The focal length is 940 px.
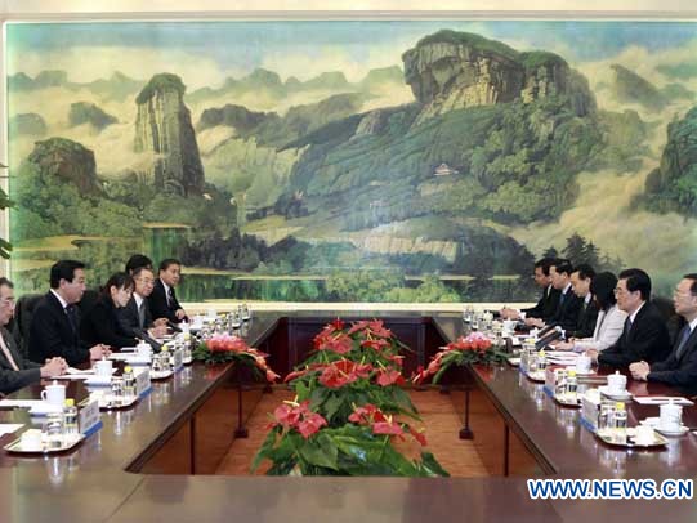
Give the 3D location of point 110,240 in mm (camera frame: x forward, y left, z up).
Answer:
(9278, 2355, 210)

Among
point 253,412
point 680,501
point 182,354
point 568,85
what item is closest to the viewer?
point 680,501

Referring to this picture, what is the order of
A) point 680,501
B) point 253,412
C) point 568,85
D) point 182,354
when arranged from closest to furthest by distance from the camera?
point 680,501 < point 182,354 < point 253,412 < point 568,85

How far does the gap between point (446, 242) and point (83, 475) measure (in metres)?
6.92

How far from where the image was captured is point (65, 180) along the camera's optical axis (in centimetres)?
929

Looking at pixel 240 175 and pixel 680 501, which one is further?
pixel 240 175

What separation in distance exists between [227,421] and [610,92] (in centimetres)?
547

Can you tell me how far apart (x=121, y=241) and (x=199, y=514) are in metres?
7.43

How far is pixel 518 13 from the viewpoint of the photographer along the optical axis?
29.7 ft

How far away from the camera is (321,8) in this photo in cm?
912

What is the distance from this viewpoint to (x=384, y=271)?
30.4ft

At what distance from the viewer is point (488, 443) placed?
16.2 feet

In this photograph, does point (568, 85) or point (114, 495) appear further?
point (568, 85)

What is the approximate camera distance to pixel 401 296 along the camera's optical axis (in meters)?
9.28

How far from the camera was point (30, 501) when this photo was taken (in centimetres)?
230

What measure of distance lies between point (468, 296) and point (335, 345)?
4.83 meters

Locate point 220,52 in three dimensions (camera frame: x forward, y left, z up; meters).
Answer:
(9.23, 1.25, 2.06)

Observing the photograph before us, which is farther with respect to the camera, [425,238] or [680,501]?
[425,238]

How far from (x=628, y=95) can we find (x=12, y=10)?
6019 millimetres

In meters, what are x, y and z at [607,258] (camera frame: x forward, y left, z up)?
(9.22, -2.54, 0.03)

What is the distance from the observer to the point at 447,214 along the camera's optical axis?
9224 millimetres

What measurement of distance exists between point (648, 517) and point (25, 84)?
8382 mm

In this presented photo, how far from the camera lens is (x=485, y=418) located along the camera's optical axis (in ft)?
16.9
